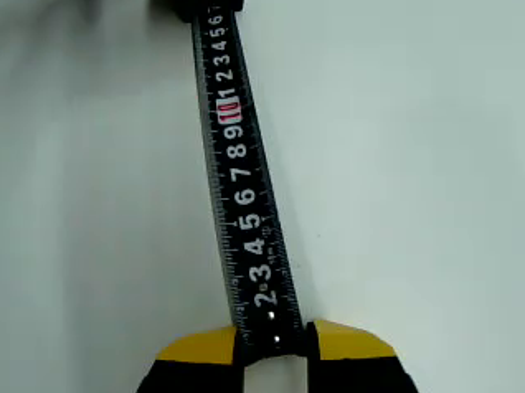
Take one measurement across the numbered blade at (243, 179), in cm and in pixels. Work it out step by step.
Real span ~ 2.2 cm
Edge pixels: (211, 185), (268, 176)
Apparent span = sqrt((268 - 211)**2 + (185 - 176)**2) = 58 px
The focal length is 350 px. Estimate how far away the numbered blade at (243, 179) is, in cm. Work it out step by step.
Distance = focal length * real span / apparent span = 350 * 2.2 / 58 = 13.3 cm
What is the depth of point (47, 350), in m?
0.118
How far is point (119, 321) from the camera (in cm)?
12.5
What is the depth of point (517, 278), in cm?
12.3
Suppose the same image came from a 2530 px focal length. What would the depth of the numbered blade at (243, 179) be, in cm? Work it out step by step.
Distance = focal length * real span / apparent span = 2530 * 2.2 / 58 = 96.0 cm
